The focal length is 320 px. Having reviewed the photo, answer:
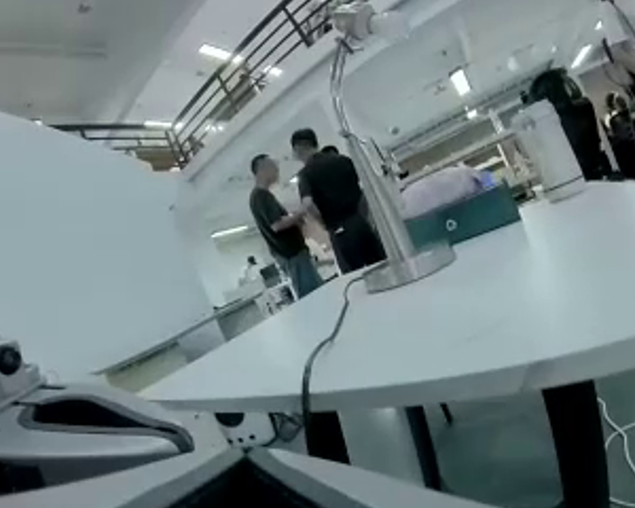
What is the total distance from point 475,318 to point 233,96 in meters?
4.51

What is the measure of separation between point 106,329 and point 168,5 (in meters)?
4.80

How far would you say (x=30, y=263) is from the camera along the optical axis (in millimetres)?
1319

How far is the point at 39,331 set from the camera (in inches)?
48.87

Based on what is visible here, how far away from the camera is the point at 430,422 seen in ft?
4.05

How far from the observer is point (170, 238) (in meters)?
2.17

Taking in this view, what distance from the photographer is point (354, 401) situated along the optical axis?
0.19 metres

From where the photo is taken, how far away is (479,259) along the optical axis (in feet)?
1.32

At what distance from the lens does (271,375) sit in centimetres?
27.4

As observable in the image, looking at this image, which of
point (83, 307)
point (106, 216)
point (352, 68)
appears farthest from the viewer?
point (352, 68)

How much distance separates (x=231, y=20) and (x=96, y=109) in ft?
10.21

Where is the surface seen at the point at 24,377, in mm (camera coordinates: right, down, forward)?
(-169, 70, 130)

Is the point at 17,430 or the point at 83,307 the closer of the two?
the point at 17,430

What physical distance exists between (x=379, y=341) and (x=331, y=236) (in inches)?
76.34

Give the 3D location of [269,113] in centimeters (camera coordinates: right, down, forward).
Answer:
(-49.8, -160.7, 351.9)

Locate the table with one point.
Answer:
[621, 280]

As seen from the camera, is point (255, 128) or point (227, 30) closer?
point (255, 128)

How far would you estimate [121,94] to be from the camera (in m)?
4.89
